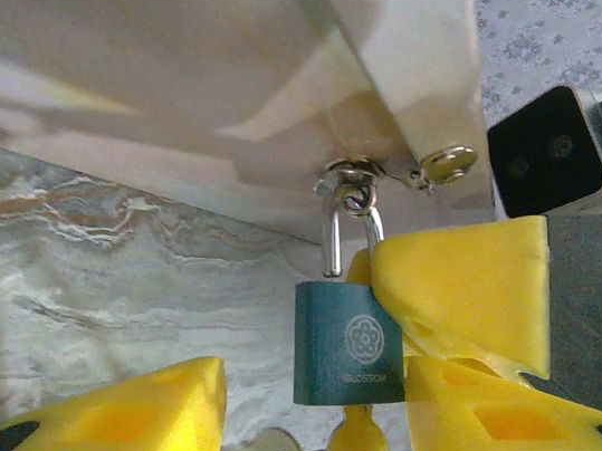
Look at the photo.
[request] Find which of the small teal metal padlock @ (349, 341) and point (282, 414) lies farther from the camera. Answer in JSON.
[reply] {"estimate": "point (282, 414)"}
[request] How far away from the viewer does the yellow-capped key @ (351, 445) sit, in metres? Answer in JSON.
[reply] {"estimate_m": 0.096}
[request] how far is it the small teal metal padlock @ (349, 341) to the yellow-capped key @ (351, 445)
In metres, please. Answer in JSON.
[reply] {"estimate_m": 0.024}
